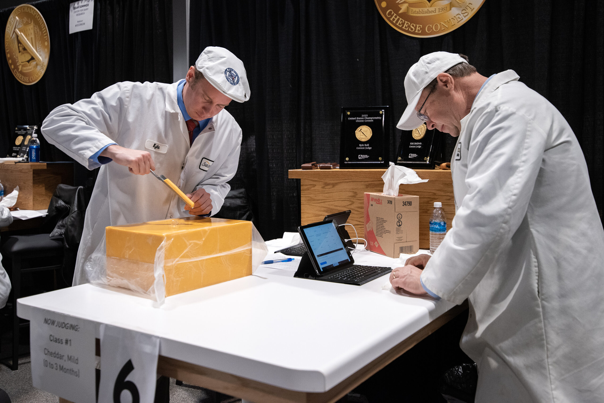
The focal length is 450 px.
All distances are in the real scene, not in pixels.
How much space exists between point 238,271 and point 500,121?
86 cm

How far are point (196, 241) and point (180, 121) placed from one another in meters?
0.75

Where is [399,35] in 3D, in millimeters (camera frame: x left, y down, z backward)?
(-609, -1038, -2789)

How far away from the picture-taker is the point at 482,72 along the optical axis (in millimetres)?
2590

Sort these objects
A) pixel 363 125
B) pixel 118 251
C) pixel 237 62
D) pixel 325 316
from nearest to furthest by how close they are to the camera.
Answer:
pixel 325 316, pixel 118 251, pixel 237 62, pixel 363 125

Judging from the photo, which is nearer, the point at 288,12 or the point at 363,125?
the point at 363,125

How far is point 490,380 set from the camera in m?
1.20

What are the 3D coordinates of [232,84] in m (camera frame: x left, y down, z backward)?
(0.26, -0.44, -1.67)

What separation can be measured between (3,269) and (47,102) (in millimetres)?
3027

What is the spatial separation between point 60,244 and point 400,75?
2.53 metres

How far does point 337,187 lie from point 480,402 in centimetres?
120

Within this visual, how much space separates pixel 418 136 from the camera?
2193 millimetres

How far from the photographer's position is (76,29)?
162 inches

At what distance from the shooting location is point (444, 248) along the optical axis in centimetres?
113

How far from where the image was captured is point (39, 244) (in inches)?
116

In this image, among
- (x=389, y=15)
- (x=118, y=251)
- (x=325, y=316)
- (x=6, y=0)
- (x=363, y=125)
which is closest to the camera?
(x=325, y=316)

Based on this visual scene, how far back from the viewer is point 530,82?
8.05 ft

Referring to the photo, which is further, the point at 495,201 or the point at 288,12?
the point at 288,12

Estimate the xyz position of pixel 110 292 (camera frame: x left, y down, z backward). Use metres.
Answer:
(0.52, 0.25, -1.22)

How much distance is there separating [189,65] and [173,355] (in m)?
3.06

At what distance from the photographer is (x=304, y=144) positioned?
316 centimetres

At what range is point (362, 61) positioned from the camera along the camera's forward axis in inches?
115

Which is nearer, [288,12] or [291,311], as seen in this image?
[291,311]
